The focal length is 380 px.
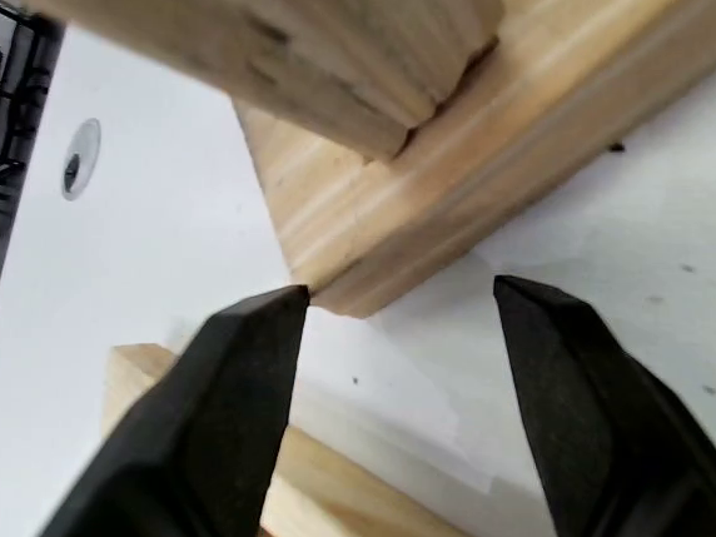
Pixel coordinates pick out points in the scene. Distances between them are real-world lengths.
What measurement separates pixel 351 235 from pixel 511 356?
0.158 feet

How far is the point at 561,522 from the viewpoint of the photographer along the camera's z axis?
64 mm

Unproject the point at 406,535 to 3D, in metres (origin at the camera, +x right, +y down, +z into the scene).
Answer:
(0.012, 0.068, 0.095)

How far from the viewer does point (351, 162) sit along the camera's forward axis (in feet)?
0.337

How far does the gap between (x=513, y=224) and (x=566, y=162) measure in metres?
0.021

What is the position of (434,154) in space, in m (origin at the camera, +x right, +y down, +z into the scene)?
(0.018, -0.026, 0.086)

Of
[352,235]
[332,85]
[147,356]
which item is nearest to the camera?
[332,85]

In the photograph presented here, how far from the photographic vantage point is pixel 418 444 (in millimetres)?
113

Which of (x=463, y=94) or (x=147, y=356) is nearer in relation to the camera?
(x=463, y=94)

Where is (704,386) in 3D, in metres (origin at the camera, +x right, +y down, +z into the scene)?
(0.076, 0.026, 0.079)

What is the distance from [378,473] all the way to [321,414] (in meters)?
0.029

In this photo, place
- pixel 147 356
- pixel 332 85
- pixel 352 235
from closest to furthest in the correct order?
pixel 332 85
pixel 352 235
pixel 147 356

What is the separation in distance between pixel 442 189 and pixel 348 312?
54mm

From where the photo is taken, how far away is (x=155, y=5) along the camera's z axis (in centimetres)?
5.5

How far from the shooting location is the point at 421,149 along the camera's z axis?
88mm

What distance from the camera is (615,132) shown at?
9.1 cm

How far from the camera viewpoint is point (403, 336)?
0.123 m

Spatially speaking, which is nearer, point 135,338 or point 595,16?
point 595,16

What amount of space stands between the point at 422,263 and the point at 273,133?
0.066 m

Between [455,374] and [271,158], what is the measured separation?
0.294 ft

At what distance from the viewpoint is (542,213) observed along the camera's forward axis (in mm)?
103

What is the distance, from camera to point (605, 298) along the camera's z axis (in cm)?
9.2

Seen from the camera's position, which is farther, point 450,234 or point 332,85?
point 450,234
